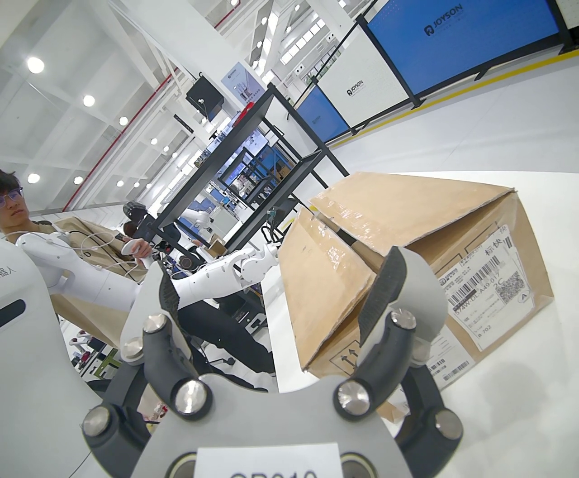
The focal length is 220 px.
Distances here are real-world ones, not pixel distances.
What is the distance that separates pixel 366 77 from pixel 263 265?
10.591 feet

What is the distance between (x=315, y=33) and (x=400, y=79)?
3.626m

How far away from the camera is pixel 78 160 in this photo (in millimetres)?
4444

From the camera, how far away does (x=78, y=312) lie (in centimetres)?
70.3

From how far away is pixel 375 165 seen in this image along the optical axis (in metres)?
2.350

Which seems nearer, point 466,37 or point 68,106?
point 466,37

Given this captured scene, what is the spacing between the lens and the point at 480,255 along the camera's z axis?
0.596ft

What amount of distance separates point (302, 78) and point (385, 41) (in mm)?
3282

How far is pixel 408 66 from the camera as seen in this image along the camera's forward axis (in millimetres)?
2256

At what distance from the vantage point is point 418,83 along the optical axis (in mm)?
2331

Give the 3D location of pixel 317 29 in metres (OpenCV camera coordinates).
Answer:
(0.810, -4.867, 4.586)

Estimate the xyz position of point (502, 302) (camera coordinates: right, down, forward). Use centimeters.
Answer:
(22.1, 5.9, 20.4)

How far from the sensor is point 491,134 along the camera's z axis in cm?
130.6

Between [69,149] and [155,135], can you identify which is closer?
[69,149]

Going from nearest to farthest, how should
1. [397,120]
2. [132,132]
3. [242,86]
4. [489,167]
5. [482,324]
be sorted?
[482,324] < [489,167] < [397,120] < [242,86] < [132,132]

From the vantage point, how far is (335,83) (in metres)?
3.110

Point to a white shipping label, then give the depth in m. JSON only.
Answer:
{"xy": [488, 290], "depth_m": 0.197}

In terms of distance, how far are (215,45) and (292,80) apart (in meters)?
2.410
